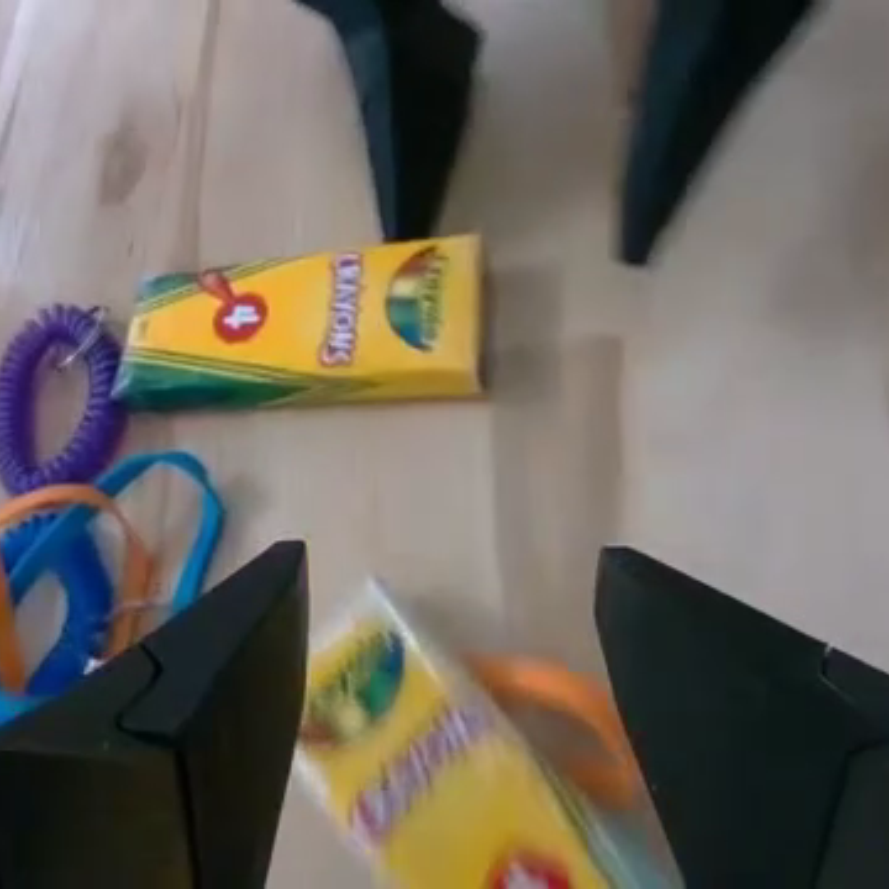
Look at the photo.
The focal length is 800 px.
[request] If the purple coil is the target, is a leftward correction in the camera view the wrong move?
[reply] No.
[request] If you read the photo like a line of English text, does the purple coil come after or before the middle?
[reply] Before.
